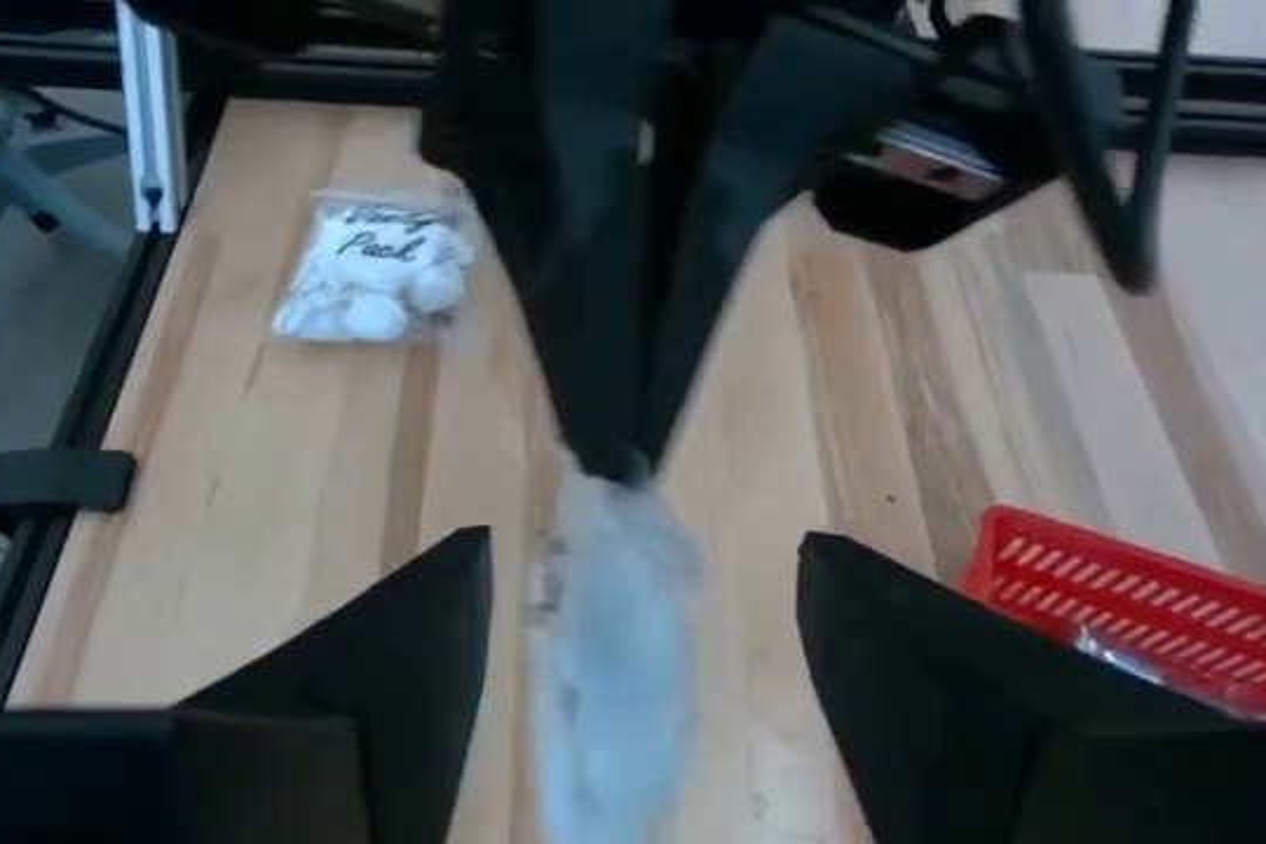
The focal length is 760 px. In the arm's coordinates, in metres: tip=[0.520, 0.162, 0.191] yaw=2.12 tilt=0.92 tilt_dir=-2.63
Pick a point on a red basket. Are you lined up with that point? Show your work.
Red basket: pixel (1224, 636)
Going straight down, the gripper lands at: (644, 564)
Error right in the picture: about 0.244 m
Error up in the picture: about 0.044 m, after correcting for the viewing angle (in raw pixels, the point is below the landing spot)
Picture right, in the arm's axes = (cos(yaw), sin(yaw)) = (cos(2.12), sin(2.12)) = (-0.522, 0.853)
Picture up, in the arm's axes = (-sin(yaw), cos(yaw)) = (-0.853, -0.522)
Move = error right * picture right + error up * picture up = 0.244 * (-0.522, 0.853) + 0.044 * (-0.853, -0.522) = (-0.165, 0.185) m
Target = tip + move = (0.520, 0.162) + (-0.165, 0.185) = (0.355, 0.347) m
Distance to move = sqrt((-0.165)^2 + 0.185^2) = 0.248 m
Lined up (within 0.02 m)? 0.248 >= 0.02, so no
